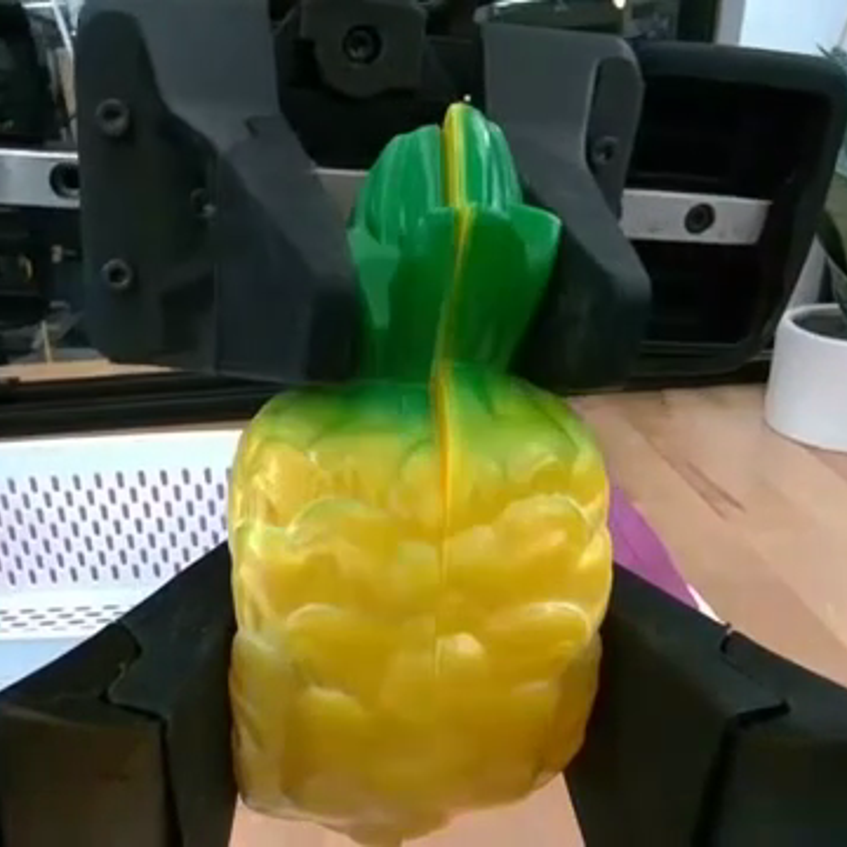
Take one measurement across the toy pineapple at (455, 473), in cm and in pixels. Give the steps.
True size ~ 3.9 cm
Endpoints: (230, 477), (604, 472)
Size in the image = sqrt((604 - 230)**2 + (477 - 472)**2) = 374 px
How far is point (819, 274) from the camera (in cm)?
53.0
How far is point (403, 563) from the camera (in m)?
0.072
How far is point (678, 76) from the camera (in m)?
0.128
